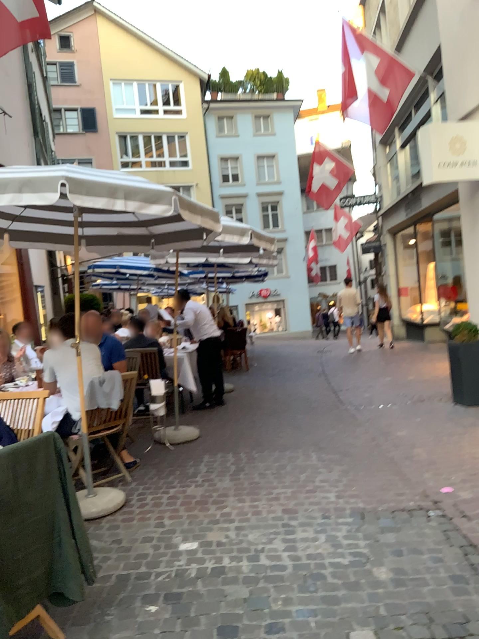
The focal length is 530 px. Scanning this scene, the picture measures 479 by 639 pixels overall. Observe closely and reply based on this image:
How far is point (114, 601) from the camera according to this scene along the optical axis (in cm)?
246

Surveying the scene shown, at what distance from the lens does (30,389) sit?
139 inches

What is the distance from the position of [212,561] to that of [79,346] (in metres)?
1.95

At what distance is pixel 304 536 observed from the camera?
3.00 meters

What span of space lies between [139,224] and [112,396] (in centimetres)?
144

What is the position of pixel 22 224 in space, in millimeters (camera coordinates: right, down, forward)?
(-1701, -692, 4203)

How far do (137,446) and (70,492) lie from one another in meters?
2.73

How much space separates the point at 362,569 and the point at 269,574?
454 millimetres

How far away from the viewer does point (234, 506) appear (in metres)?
3.50

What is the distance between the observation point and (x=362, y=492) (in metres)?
3.62

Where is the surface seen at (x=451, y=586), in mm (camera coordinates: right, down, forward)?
(977, 1255, 2445)

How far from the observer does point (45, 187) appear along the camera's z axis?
273cm

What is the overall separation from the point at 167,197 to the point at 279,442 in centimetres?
269

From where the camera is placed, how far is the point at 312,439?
482 centimetres

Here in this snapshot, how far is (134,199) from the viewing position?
2.90 m

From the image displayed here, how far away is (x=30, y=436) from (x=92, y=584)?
2.52 feet

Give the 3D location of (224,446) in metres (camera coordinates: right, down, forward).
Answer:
(-0.12, 1.20, 4.75)

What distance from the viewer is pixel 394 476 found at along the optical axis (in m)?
3.87
